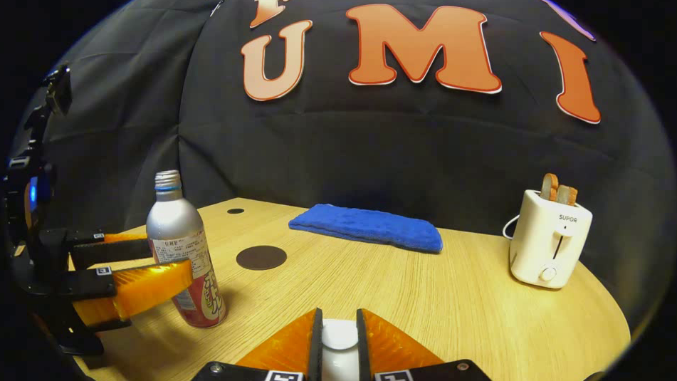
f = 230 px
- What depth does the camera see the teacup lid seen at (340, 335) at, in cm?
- 11.0 cm
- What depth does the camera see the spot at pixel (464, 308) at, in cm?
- 22.5 cm
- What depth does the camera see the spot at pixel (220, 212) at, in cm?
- 61.4 cm
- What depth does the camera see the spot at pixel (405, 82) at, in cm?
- 44.9 cm
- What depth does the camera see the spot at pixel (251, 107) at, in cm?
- 64.1 cm
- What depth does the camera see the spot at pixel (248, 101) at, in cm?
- 64.0 cm
